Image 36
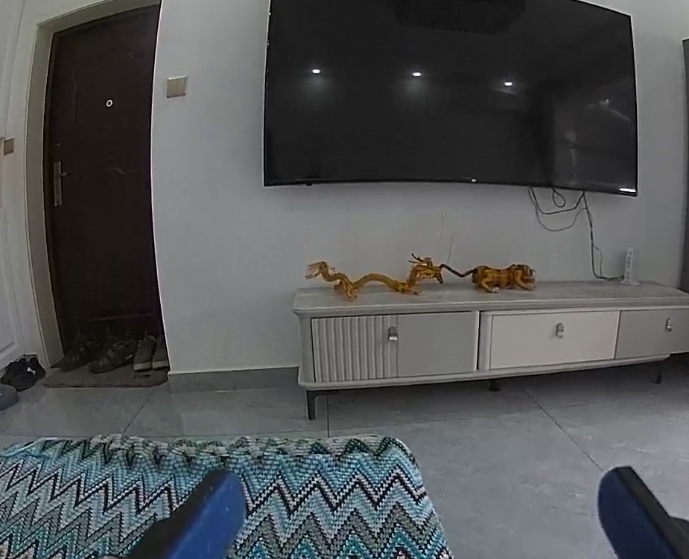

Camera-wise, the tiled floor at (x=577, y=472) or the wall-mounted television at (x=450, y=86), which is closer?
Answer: the tiled floor
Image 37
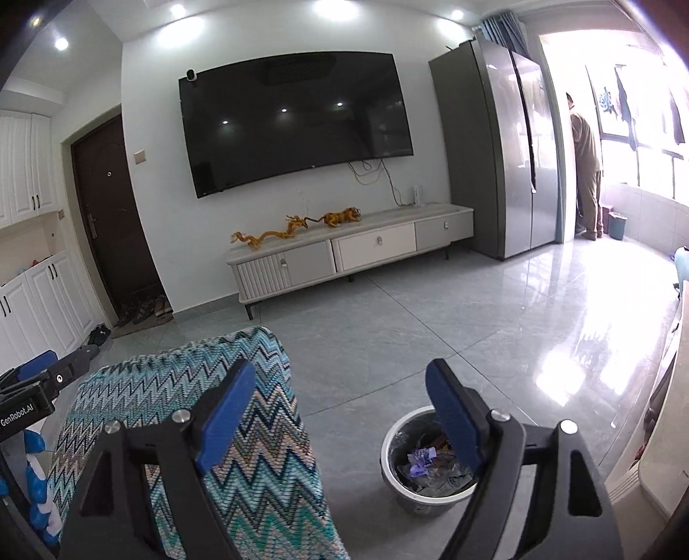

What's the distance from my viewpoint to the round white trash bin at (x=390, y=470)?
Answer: 0.42 m
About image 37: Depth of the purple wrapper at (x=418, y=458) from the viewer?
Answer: 0.48 m
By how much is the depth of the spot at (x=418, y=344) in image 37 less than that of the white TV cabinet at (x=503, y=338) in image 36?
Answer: 0.41 m
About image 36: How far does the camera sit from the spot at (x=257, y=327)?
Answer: 1.80 m
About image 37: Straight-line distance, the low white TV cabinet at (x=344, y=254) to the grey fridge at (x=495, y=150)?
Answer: 1.30 m
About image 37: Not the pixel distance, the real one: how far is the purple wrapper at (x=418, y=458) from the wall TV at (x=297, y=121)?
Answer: 1.80 m
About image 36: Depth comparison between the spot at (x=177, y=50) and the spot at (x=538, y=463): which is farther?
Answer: the spot at (x=177, y=50)
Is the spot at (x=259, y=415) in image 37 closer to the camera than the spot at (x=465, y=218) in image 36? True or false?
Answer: true
